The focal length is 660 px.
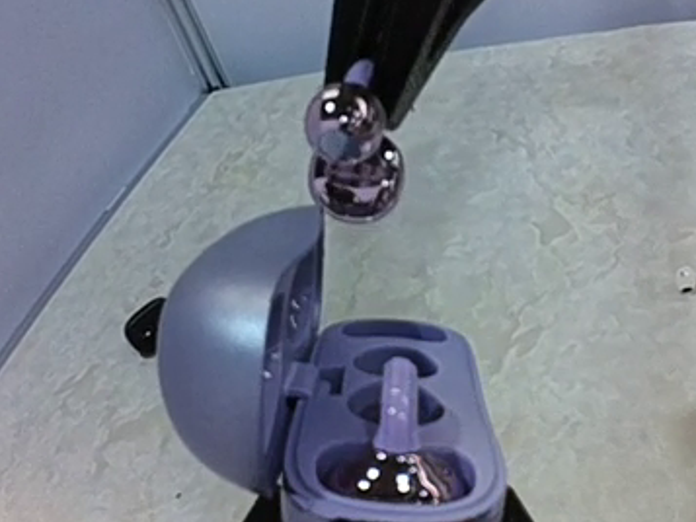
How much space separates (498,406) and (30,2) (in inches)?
26.28

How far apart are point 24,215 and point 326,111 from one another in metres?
0.689

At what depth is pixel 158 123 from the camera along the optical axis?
0.895m

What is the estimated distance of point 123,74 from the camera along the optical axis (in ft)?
2.719

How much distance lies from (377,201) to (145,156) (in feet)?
2.698

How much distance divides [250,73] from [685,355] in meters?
0.785

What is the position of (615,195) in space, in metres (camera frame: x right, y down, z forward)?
(0.214, -0.049, 0.501)

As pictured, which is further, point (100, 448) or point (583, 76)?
point (583, 76)

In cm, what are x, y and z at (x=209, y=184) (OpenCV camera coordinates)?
(-15.6, -8.5, 73.6)

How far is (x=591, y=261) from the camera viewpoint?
18.10 inches

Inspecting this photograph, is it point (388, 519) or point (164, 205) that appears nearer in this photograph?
point (388, 519)

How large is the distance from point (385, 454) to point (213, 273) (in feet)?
0.097

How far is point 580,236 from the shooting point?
48.3cm

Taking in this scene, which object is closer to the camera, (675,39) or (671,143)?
(671,143)

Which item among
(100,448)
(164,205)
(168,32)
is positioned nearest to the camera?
(100,448)

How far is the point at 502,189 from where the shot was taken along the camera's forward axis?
55.6 centimetres

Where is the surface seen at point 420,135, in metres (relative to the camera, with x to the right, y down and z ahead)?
(0.073, -0.127, 0.661)

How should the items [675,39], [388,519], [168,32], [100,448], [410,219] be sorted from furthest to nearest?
1. [168,32]
2. [675,39]
3. [410,219]
4. [100,448]
5. [388,519]

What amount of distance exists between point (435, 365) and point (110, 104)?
0.805 meters

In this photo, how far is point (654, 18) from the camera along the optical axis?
0.730 m

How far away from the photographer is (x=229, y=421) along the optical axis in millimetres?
70

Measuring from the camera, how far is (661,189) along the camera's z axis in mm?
485

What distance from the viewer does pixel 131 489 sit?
0.451 meters
